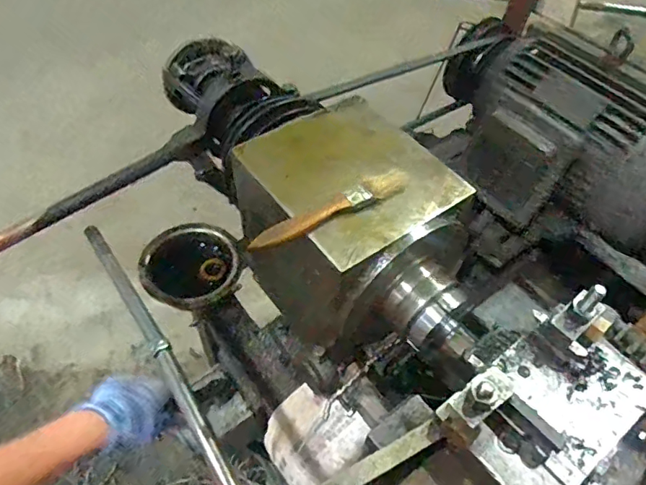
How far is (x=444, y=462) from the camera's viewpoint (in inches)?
17.21

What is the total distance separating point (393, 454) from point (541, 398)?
138 mm

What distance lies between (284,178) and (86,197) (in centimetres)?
23.5

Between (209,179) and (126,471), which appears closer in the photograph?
(209,179)

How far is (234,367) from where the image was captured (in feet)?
2.29

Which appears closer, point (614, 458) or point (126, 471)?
point (614, 458)

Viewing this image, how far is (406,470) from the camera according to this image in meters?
0.43

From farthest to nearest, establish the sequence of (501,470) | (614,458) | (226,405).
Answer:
1. (226,405)
2. (614,458)
3. (501,470)

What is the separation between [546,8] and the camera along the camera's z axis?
0.82 metres

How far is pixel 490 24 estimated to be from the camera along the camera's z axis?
72.1cm

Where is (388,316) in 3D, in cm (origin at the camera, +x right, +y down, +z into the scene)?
(5.9, 6.6, 44.4)

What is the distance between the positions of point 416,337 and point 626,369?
7.81 inches

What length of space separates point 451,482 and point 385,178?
0.27 metres

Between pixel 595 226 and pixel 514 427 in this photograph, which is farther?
pixel 595 226

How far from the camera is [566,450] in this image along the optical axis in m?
0.40

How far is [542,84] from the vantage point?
2.016 ft

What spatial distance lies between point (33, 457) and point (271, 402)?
291 millimetres

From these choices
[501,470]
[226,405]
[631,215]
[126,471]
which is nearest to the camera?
[501,470]

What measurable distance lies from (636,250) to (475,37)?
370 mm

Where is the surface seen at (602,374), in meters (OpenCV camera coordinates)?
(0.253, 0.120, 0.443)

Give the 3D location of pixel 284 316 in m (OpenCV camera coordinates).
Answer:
(-0.051, 0.100, 0.677)

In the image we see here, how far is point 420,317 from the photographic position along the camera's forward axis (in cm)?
42.8

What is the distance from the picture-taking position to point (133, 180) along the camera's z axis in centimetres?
57.7
